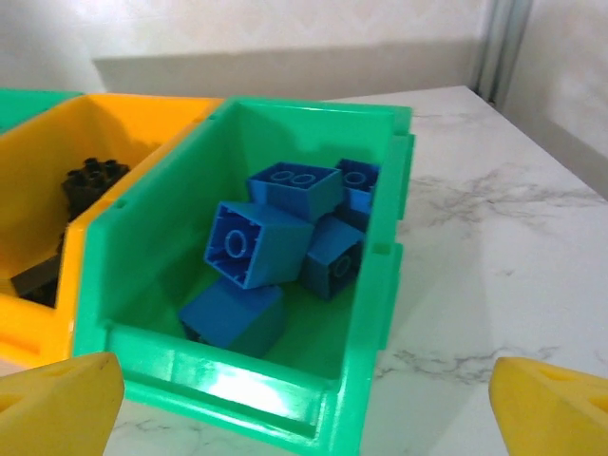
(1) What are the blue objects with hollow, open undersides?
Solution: They are plastic toy building bricks.
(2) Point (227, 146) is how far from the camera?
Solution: Point (227, 146) is at a depth of 241mm.
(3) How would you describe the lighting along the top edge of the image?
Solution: The lighting there is very bright, leaving the wall looking washed out.
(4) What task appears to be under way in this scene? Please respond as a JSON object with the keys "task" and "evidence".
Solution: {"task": "sorting toy bricks into bins by colour", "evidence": "blue bricks are grouped in one bin and black bricks in a neighbouring bin, with gripper fingers in view"}
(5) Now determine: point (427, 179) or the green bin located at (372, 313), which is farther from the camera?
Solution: Of point (427, 179) and the green bin located at (372, 313), the more distant from the viewpoint is point (427, 179).
